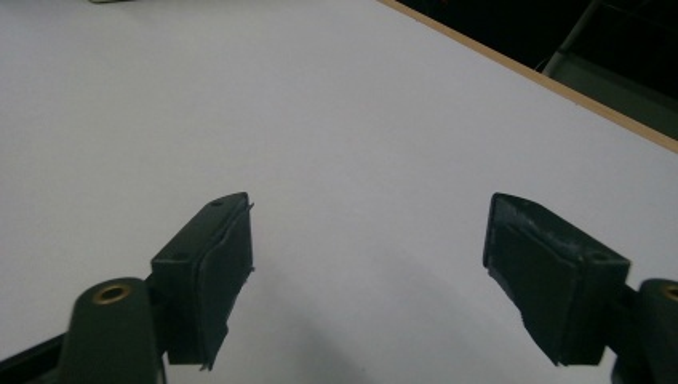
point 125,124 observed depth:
19.6 cm
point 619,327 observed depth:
6.4 cm
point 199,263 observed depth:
6.6 cm
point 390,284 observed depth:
16.0 cm
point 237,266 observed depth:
8.5 cm
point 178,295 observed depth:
6.5 cm
